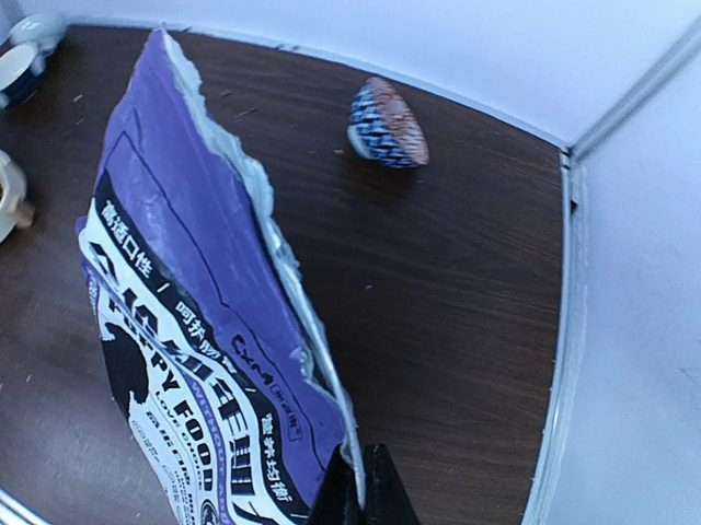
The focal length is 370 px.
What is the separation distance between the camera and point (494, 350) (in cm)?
39.2

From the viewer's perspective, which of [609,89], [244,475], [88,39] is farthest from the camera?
[88,39]

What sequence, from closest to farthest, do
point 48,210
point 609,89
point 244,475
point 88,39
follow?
1. point 244,475
2. point 48,210
3. point 609,89
4. point 88,39

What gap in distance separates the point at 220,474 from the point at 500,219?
0.425m

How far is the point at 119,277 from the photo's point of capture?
132 mm

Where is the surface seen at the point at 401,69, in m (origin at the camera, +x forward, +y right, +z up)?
(0.517, 0.070, 0.293)

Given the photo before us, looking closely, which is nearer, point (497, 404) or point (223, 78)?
point (497, 404)

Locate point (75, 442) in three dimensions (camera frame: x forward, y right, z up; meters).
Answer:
(0.281, -0.297, -0.193)

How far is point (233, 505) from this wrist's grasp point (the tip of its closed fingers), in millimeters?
86

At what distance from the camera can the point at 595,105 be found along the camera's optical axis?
18.00 inches

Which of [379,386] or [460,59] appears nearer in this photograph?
[379,386]

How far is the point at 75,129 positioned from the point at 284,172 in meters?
0.322

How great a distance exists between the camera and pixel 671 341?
0.284 m

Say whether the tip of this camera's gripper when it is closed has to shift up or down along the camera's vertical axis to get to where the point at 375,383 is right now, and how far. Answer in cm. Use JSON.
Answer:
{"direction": "down", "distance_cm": 7.0}

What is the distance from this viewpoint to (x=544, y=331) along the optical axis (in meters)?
0.411

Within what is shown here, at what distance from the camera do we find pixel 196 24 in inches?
19.47

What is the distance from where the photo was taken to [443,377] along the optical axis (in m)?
0.374

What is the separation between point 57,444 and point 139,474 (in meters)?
0.106

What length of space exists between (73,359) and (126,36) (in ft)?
1.695

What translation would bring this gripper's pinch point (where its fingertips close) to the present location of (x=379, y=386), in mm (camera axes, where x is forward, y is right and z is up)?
(268, 22, -73)

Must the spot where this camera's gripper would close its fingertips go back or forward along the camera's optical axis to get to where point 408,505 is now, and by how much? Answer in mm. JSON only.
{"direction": "back", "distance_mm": 29}

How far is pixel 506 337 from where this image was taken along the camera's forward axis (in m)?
0.400

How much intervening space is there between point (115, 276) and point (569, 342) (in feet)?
1.577

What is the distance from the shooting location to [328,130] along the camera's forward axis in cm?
45.3

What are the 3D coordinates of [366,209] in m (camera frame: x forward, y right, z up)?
(0.424, 0.012, 0.058)

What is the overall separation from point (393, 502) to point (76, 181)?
502mm
